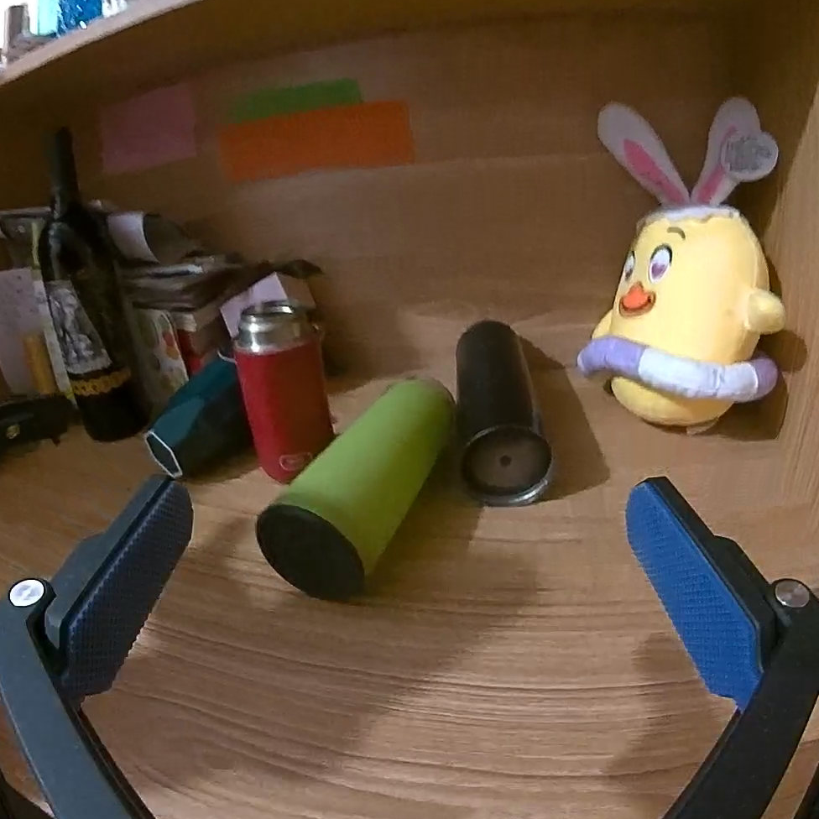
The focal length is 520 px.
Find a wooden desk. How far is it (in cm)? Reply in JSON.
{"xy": [417, 705], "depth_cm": 18.9}
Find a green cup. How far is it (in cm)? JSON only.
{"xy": [362, 478], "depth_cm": 27.2}
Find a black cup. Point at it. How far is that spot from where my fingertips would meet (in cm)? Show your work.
Where the fingertips would meet: pixel (411, 478), depth ≈ 12.9 cm
Black cup: pixel (501, 411), depth ≈ 32.3 cm
Forward = object depth − fingertip depth = 32.3 − 12.9 = 19.4 cm
Right of the fingertips ≈ 5.8 cm
Down from the fingertips ≈ 1.1 cm
Distance = √(forward² + right² + down²) = √(19.4² + 5.8² + 1.1²) = 20.3 cm
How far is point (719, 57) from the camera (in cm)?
36.5
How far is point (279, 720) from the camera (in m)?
0.181
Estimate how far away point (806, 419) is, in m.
0.289
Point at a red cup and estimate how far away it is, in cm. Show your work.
Position in the image: (283, 403)
Edge pixels: (242, 397), (325, 384)
Apparent size = √((325 − 242)² + (397 − 384)²) = 84 px
True size ≈ 5.8 cm
Depth = focal length × true size / apparent size = 520 × 5.8 / 84 = 35.9 cm
